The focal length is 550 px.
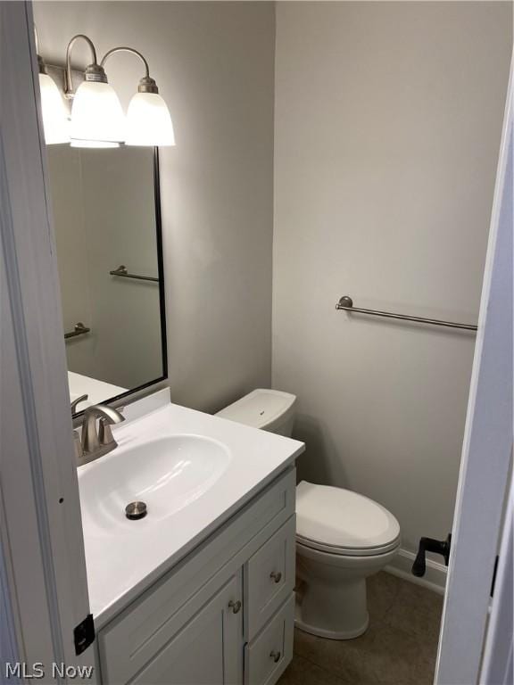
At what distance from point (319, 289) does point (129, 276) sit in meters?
0.83

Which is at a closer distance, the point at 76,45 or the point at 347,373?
the point at 76,45

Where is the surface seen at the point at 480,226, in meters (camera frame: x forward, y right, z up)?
(1.81, 0.74, 0.39)

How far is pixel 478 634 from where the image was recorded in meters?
0.58

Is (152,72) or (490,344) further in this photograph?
(152,72)

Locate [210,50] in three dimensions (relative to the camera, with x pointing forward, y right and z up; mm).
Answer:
(1764, -151, 944)

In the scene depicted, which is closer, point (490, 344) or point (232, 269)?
point (490, 344)

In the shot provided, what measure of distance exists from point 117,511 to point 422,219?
4.48 feet

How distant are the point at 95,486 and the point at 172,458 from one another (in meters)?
0.26

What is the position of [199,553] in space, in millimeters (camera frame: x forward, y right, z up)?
(1225, -129, -473)

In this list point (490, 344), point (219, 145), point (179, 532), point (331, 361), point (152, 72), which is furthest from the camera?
point (331, 361)

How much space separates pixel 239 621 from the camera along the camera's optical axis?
1453 millimetres

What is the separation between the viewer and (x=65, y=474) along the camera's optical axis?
732mm

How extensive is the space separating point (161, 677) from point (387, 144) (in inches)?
68.2

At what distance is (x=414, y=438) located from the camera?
2113mm

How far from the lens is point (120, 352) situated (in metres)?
1.65

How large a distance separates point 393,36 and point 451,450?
1.47 metres

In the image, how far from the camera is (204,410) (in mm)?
2049

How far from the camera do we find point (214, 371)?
206 centimetres

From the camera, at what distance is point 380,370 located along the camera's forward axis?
6.96ft

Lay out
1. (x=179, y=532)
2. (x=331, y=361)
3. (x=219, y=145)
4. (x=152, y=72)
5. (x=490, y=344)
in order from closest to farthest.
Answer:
(x=490, y=344) < (x=179, y=532) < (x=152, y=72) < (x=219, y=145) < (x=331, y=361)

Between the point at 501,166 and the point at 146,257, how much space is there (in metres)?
1.31

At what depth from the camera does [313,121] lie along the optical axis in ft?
6.72
